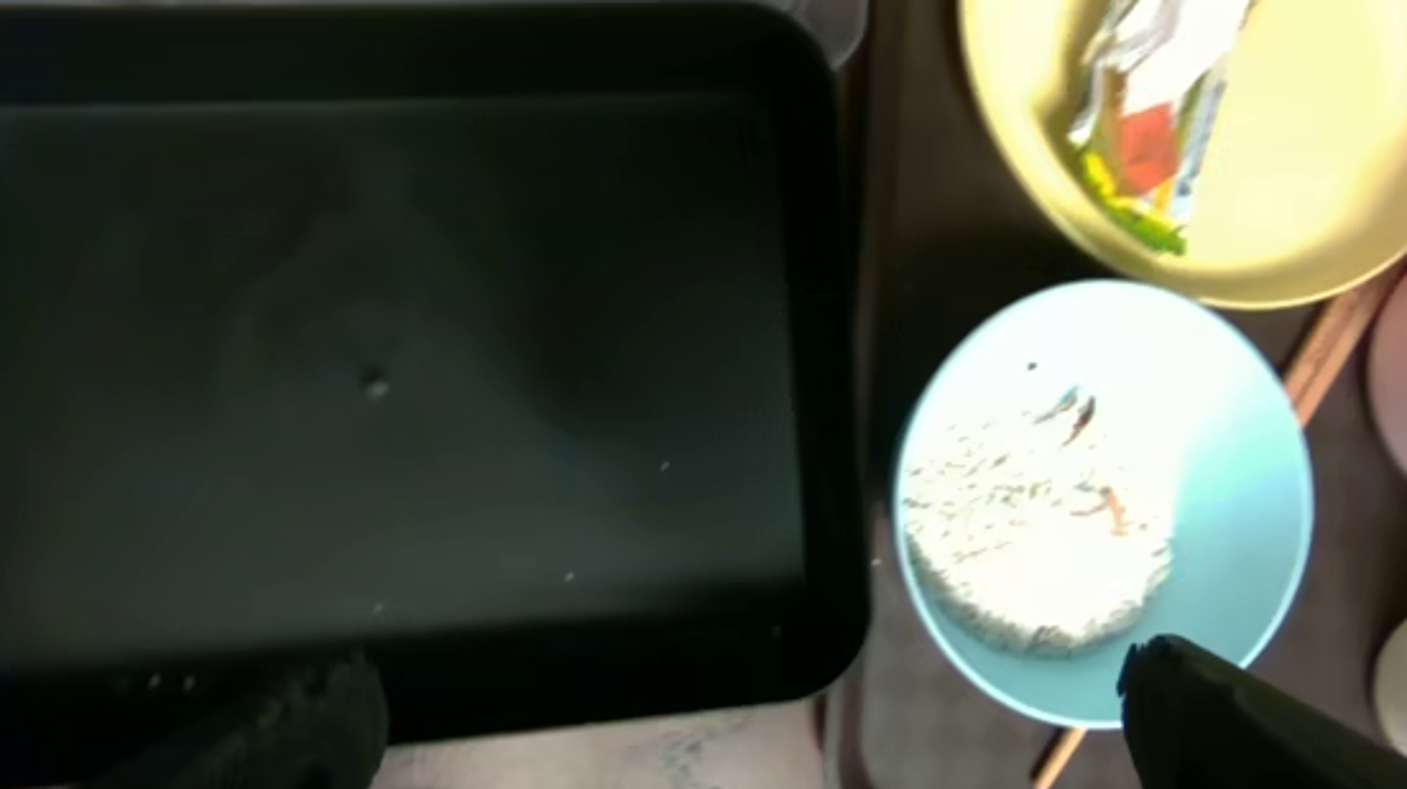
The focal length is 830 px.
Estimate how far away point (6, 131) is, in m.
0.230
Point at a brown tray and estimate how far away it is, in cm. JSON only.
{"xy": [930, 754], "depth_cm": 26.2}
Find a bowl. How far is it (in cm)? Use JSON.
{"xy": [1129, 340], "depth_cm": 26.0}
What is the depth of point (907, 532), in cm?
25.7
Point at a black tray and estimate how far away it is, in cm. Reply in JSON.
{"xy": [391, 269], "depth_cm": 24.3}
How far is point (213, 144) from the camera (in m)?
0.237
